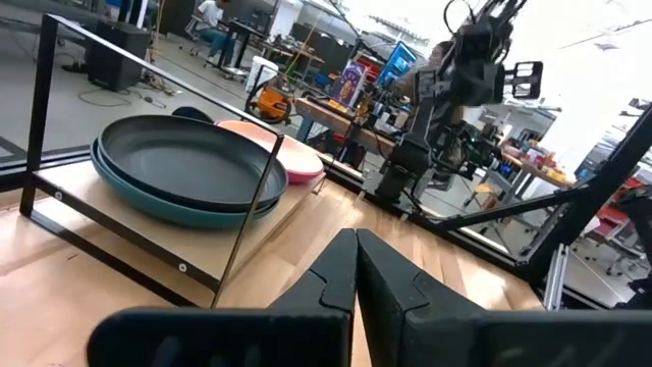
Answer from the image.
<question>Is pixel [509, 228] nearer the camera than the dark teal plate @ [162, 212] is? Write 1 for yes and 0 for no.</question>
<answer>0</answer>
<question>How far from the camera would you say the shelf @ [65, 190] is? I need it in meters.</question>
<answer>~0.293m</answer>
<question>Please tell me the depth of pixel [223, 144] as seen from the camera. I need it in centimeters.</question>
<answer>~43.8cm</answer>
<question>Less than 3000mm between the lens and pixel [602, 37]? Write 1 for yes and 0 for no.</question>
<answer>0</answer>
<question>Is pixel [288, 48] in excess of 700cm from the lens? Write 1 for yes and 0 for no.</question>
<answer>0</answer>
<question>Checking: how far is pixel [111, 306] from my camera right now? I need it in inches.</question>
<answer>~10.3in</answer>
